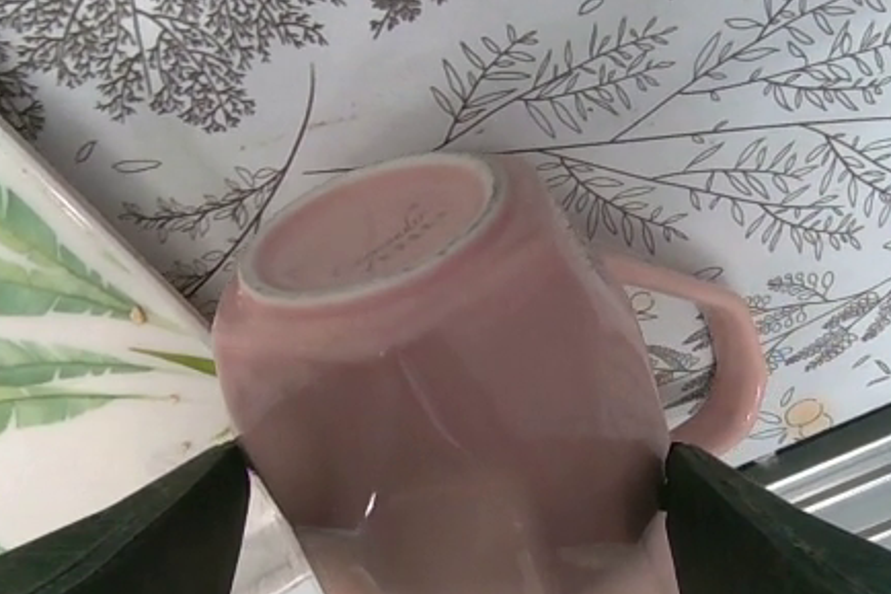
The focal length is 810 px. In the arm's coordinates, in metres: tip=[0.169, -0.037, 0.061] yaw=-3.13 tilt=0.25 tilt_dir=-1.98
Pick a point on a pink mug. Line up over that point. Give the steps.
Pink mug: at (442, 391)
Spot straight below the gripper: (455, 462)
Gap right in the picture ~ -0.003 m
Gap up in the picture ~ 0.029 m
Picture right, in the arm's axes = (cos(yaw), sin(yaw)) = (cos(-3.13), sin(-3.13)) = (-1.000, -0.012)
Picture up, in the arm's axes = (-sin(yaw), cos(yaw)) = (0.012, -1.000)
Move = gap right * picture right + gap up * picture up = -0.003 * (-1.000, -0.012) + 0.029 * (0.012, -1.000) = (0.003, -0.029) m
Target = tip + move = (0.169, -0.037) + (0.003, -0.029) = (0.172, -0.066) m
Distance to move = sqrt(0.003**2 + (-0.029)**2) = 0.029 m
Lined up already (within 0.02 m)? 0.029 >= 0.02, so no
